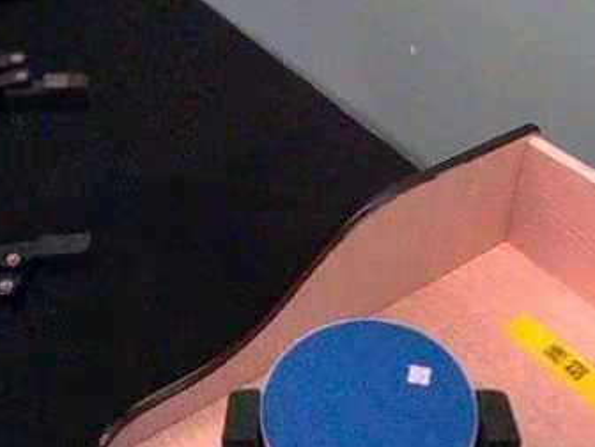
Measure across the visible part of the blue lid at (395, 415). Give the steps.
Real size: about 4.6 cm
Endpoints: (261, 415), (477, 415)
Size in pixels = 477 - 261 = 216 px
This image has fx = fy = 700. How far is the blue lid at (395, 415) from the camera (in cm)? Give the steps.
Depth = focal length * real size / size in pixels = 700 * 4.6 / 216 = 14.9 cm
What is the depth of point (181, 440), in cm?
22.7
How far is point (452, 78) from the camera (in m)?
0.430
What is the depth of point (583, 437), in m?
0.228
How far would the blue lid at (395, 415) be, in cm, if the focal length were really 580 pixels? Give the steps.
Depth = focal length * real size / size in pixels = 580 * 4.6 / 216 = 12.4 cm
